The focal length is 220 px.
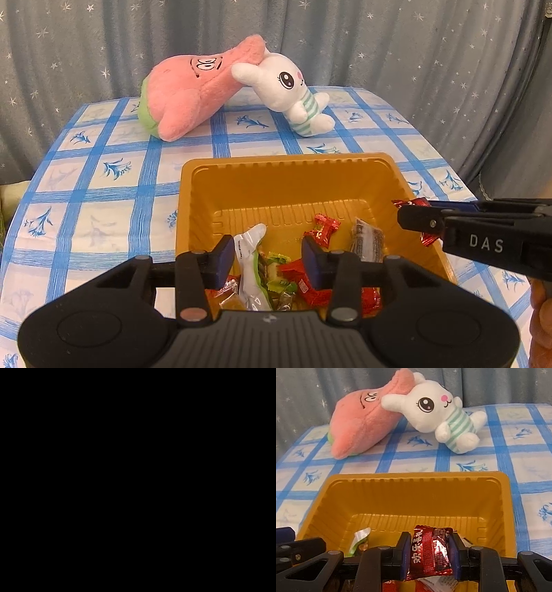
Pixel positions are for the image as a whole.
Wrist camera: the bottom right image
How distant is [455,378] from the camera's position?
0.578m

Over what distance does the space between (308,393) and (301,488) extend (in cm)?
39.0

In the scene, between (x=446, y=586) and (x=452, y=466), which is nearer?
(x=446, y=586)

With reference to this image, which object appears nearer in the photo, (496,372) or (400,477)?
(400,477)

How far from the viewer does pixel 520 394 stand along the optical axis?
0.588 m

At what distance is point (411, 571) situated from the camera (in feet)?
0.400

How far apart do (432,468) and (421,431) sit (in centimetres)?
7.3

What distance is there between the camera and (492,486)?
278 millimetres

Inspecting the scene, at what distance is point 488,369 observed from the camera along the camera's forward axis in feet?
1.759

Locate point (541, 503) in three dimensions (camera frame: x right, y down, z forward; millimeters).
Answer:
(194, 35, 308)

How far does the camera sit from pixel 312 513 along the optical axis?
30.3cm

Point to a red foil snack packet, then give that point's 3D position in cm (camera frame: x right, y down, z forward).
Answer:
(431, 553), at (1.0, 4.3, 12.8)

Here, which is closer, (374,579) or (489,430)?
(374,579)

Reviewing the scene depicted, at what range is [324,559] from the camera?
0.272 feet

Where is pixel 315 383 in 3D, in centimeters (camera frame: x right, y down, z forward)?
(-32.2, -31.2, 64.0)

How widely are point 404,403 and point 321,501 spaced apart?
21.5 cm

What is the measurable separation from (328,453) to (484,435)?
15.01 inches

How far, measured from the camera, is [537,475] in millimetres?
350
